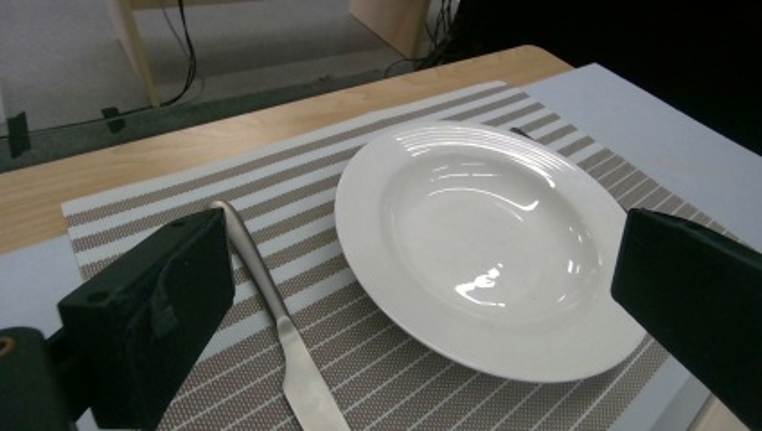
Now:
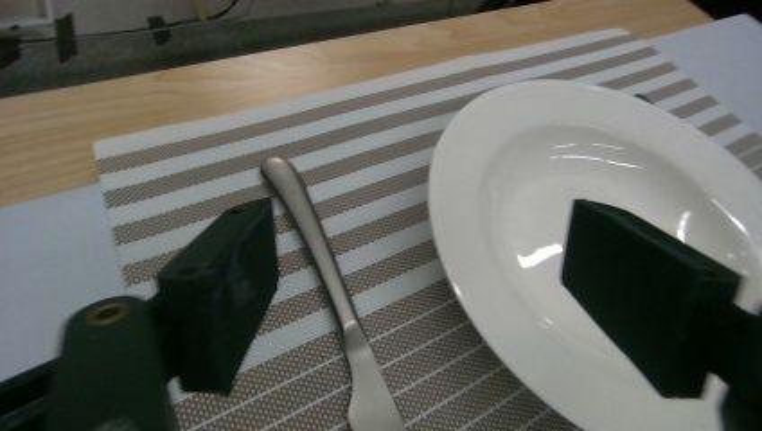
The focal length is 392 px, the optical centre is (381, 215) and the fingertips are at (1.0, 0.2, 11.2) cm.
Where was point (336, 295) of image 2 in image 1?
[270, 300]
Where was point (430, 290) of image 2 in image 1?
[348, 288]
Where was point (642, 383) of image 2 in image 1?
[522, 331]
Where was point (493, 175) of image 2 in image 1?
[388, 196]
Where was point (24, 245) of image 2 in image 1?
[2, 288]
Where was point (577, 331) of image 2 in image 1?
[467, 304]
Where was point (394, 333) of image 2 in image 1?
[320, 323]
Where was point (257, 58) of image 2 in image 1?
[202, 129]
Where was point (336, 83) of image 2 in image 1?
[268, 141]
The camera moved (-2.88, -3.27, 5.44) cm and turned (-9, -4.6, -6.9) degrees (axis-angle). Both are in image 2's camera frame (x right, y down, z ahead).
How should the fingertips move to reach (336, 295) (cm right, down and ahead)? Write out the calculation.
Same point in image 1: (270, 300)
Lens distortion: small
With the camera's turn undone = (270, 300) rotated by (9, 4.6, 6.9) degrees = (300, 225)
Shift in y = 225 − 295 = -70 px
Pixels from centre = 225 − 215 = 10 px
Depth = (focal length × move down − pixels from centre × move ahead) / shift = (392 × (-3.27) − 10 × 5.44) / (-70) = (-1281.84 − 54.4) / (-70) = -1336.24 / (-70) = 19.1 cm
Right of the camera = (x − centre x) × depth / focal length = (336 − 381) × 19.1 / 392 = -2.2 cm
Down from the camera = (y − centre y) × depth / focal length = (295 − 215) × 19.1 / 392 = 3.9 cm
From the fingertips = (right, down, depth) − fingertips = (-2.2, 3.9, 19.1) − (1.0, 0.2, 11.2) = (-3.2, 3.7, 7.9) cm
If I closed now, would that point be between the fingertips? no
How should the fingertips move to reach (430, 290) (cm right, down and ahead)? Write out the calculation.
Same point in image 1: (348, 288)
Lens distortion: small
With the camera's turn undone = (348, 288) rotated by (9, 4.6, 6.9) degrees = (375, 223)
Shift in y = 223 − 290 = -67 px
Pixels from centre = 223 − 215 = 8 px
Depth = (focal length × move down − pixels from centre × move ahead) / shift = (392 × (-3.27) − 8 × 5.44) / (-67) = (-1281.84 − 43.52) / (-67) = -1325.36 / (-67) = 19.8 cm
Right of the camera = (x − centre x) × depth / focal length = (430 − 381) × 19.8 / 392 = 2.5 cm
Down from the camera = (y − centre y) × depth / focal length = (290 − 215) × 19.8 / 392 = 3.8 cm
From the fingertips = (right, down, depth) − fingertips = (2.5, 3.8, 19.8) − (1.0, 0.2, 11.2) = (1.5, 3.6, 8.6) cm
If I closed now, would that point be between the fingertips? no
